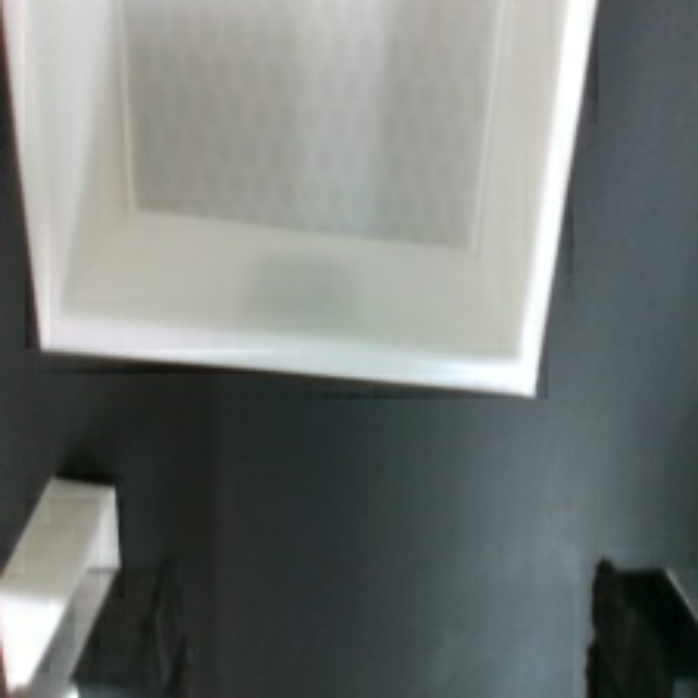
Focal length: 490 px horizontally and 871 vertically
- Compute the depth of the point at 341,412 in camera coordinates. Report lengths in cm. No need to be exact.
- 16cm.
- How far is the point at 275,406 from where the picture was taken? Report lengths in cm. No need to be exact.
- 16cm.
- Identify whichever of the point at 110,475 and the point at 126,316 lies farther from the camera.
- The point at 110,475.
- Measure how far the point at 278,132 and the point at 275,406 are from each other. Report lengths in cm. No need to be exact.
- 5cm.
- From where the camera stands, is the point at 490,119 or the point at 291,412 closer?
- The point at 490,119.
